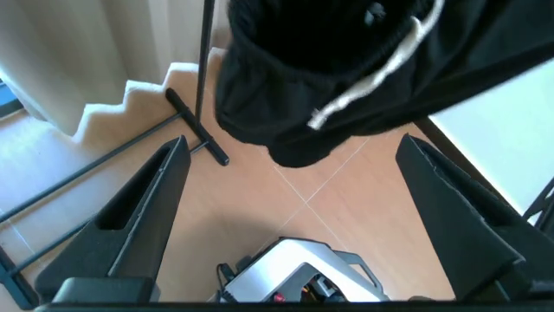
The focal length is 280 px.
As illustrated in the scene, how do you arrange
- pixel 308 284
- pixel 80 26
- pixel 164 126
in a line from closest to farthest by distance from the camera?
pixel 80 26
pixel 308 284
pixel 164 126

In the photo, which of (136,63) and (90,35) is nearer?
(90,35)

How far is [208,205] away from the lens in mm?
1095

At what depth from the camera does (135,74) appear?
1.078 meters

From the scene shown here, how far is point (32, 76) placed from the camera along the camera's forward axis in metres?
0.744

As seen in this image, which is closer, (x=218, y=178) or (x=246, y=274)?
(x=246, y=274)

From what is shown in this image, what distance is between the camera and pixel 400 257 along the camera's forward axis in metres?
1.269

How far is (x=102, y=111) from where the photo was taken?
112.0 centimetres

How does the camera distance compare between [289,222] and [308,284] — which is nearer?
[308,284]

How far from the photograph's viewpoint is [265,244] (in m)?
1.111

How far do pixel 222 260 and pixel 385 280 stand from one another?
2.327 ft

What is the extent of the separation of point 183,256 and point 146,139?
1.567 feet

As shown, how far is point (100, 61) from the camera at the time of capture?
0.857 m

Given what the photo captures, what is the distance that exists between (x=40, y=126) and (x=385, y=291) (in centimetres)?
152.2

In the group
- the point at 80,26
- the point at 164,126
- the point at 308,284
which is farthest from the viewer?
the point at 164,126

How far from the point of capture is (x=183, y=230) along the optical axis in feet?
3.418

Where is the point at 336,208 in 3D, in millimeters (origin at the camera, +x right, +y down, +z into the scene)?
(275, 231, 1263)

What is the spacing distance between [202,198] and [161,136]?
0.312 meters

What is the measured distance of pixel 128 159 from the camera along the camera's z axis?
1.085m

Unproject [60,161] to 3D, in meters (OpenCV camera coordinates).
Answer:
(-0.787, 0.018, 1.025)

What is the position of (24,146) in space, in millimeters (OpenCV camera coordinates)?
(-902, -36, 1008)

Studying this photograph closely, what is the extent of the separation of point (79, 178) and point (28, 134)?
0.822 ft

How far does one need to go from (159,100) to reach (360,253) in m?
1.088
